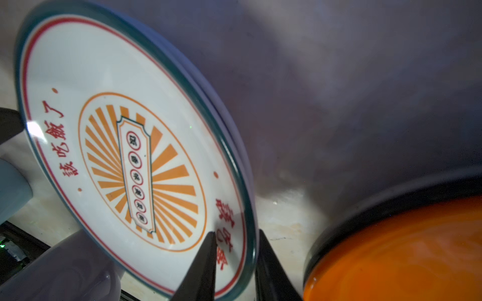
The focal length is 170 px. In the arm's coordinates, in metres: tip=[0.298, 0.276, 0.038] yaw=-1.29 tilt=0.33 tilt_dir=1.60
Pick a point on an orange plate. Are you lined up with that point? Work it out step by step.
Orange plate: at (412, 257)
Spot straight below the gripper: (233, 240)
Offset right in the image ≈ 0.089 m
Offset up in the image ≈ 0.001 m
Image right, in the arm's axes = (cos(yaw), sin(yaw)) = (cos(-1.29), sin(-1.29)) = (0.277, -0.961)
Image up, in the arm's axes = (-sin(yaw), cos(yaw)) = (0.961, 0.277)
Move = offset right × image right + offset up × image up = 0.089 × (0.277, -0.961) + 0.001 × (0.961, 0.277) = (0.026, -0.085) m
Goal = tip + move = (0.298, 0.276) + (0.026, -0.085) = (0.324, 0.191) m
Distance to move = √(0.026² + (-0.085)²) = 0.089 m
Lined up (within 0.02 m)? 0.089 ≥ 0.02, so no
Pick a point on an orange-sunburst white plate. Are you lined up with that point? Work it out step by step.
Orange-sunburst white plate: at (136, 152)
Spot straight below the gripper: (233, 240)
Offset right in the image ≈ -0.069 m
Offset up in the image ≈ 0.036 m
Image right, in the arm's axes = (cos(yaw), sin(yaw)) = (cos(-1.29), sin(-1.29)) = (0.277, -0.961)
Image up, in the arm's axes = (-sin(yaw), cos(yaw)) = (0.961, 0.277)
Move = offset right × image right + offset up × image up = -0.069 × (0.277, -0.961) + 0.036 × (0.961, 0.277) = (0.015, 0.076) m
Goal = tip + move = (0.298, 0.276) + (0.015, 0.076) = (0.313, 0.352) m
Distance to move = √(0.015² + 0.076²) = 0.077 m
Lined up (within 0.02 m)? 0.077 ≥ 0.02, so no
